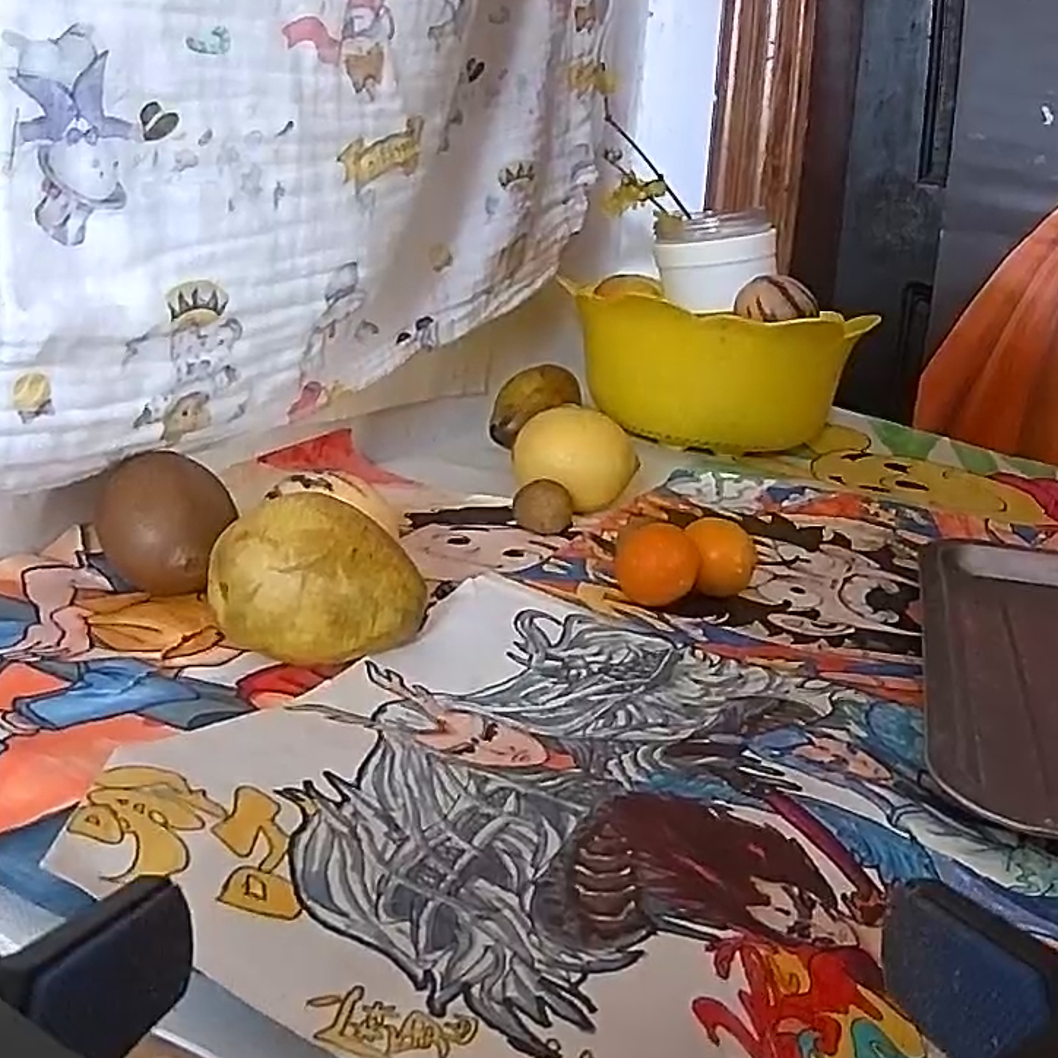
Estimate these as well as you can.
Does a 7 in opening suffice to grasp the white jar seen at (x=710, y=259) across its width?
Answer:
yes
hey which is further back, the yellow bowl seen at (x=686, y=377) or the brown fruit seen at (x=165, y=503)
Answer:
The more distant is the yellow bowl.
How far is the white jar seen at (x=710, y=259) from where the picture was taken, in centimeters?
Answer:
Somewhere near 66.3 cm.
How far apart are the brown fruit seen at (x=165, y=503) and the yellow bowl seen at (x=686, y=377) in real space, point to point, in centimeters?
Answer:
I'd say 38.5 cm.
